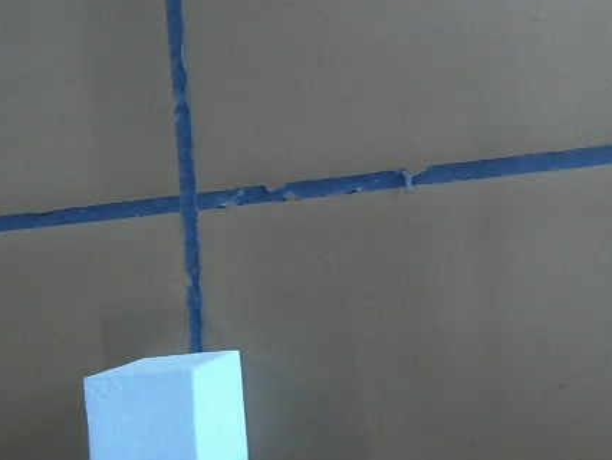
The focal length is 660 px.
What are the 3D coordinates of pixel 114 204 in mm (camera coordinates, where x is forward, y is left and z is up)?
(398, 114, 15)

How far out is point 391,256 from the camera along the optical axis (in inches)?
14.08

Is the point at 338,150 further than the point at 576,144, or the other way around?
the point at 338,150

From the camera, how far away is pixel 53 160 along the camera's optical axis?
40.8 cm

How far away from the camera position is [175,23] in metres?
0.391

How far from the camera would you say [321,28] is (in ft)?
1.215

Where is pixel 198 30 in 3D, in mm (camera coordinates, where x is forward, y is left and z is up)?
(388, 63, 118)

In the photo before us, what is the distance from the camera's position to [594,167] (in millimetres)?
334

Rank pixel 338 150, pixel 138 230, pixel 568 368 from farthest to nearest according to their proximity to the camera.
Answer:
1. pixel 138 230
2. pixel 338 150
3. pixel 568 368

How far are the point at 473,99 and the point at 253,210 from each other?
0.135 meters

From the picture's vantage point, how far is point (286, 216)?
37.2 centimetres

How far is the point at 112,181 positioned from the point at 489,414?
0.817ft

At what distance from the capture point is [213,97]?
0.385 metres

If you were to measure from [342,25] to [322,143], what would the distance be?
6.7 centimetres

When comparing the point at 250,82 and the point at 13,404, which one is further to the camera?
the point at 13,404

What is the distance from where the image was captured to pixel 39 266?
0.409 metres

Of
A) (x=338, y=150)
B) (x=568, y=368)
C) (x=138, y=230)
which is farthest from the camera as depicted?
(x=138, y=230)

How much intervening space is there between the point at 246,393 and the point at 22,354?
143mm

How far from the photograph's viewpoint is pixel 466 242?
34.8cm

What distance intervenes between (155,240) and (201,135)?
0.219ft

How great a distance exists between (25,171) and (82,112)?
0.052m

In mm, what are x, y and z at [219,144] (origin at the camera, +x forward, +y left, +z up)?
(383, 50, 50)

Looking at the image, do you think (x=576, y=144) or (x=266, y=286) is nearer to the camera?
(x=576, y=144)
